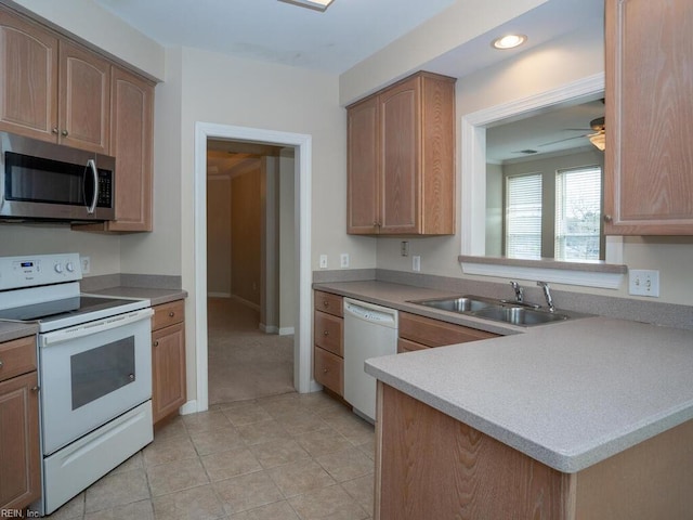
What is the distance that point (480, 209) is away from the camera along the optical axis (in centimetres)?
294

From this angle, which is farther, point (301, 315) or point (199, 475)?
point (301, 315)

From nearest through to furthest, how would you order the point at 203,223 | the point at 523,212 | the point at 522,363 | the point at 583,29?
the point at 522,363
the point at 583,29
the point at 203,223
the point at 523,212

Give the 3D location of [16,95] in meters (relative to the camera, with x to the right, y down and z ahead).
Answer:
(-1.60, -0.79, 2.13)

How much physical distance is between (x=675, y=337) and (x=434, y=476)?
1.17m

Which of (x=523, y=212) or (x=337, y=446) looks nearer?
(x=337, y=446)

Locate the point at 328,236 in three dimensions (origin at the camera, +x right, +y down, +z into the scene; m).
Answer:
(-0.15, -0.19, 3.61)

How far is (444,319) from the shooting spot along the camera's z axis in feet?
7.34

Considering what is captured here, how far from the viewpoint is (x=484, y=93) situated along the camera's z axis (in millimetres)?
2779

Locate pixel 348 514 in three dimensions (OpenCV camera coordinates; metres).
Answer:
(0.01, 1.15, 1.99)

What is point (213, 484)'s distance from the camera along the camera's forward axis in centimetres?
221

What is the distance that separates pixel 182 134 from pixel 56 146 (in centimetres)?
87

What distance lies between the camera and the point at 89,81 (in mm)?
2576

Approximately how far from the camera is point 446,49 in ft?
8.29

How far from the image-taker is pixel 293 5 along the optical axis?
250cm

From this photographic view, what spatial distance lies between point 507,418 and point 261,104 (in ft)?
9.81

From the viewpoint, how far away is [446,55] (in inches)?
102

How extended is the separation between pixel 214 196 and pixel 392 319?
23.1ft

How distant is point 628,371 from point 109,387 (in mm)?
2314

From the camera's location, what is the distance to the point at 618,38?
1.65 m

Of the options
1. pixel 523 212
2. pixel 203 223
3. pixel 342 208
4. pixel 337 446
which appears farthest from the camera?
pixel 523 212

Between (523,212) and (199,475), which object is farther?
(523,212)

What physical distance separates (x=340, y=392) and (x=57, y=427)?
173cm
